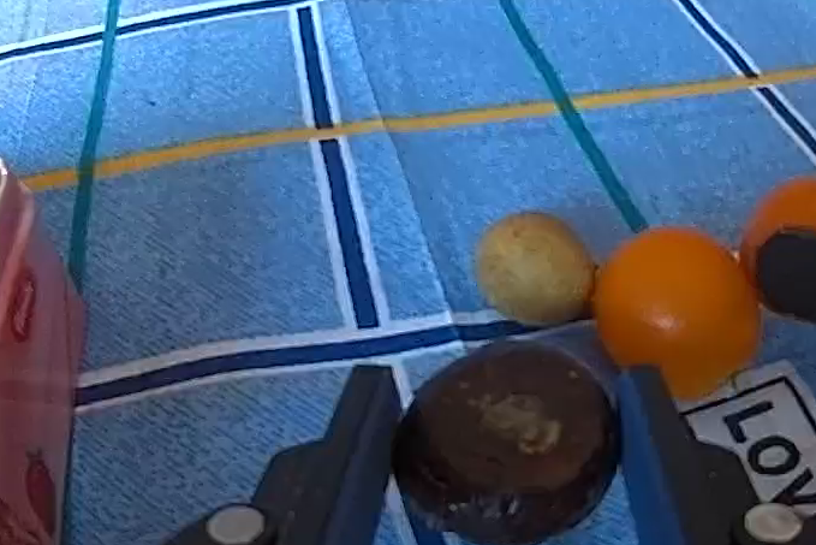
The direction the small yellow-green fruit seen at (534, 268) must move sideways to be horizontally centred in the image is left.
The answer for where the small yellow-green fruit seen at (534, 268) is vertically in the image relative to the dark brown fruit seen at (507, 449) is up.
Pushing the small yellow-green fruit seen at (534, 268) to the dark brown fruit seen at (507, 449) moves it, in depth from the camera, closer
